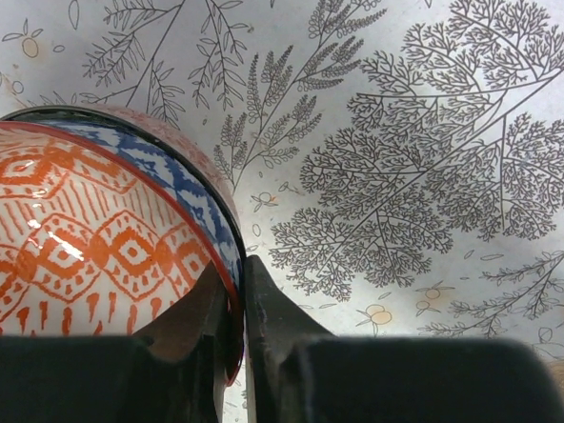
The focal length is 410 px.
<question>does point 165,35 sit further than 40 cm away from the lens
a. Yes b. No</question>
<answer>b.</answer>
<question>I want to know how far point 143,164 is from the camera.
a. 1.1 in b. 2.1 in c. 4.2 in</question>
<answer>c.</answer>
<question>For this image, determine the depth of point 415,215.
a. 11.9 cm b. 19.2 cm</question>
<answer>b.</answer>
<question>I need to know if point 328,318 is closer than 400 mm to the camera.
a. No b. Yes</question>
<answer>b.</answer>
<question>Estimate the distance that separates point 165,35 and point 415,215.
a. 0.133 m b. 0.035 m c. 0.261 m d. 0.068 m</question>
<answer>a.</answer>
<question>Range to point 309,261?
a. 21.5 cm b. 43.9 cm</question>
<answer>a.</answer>
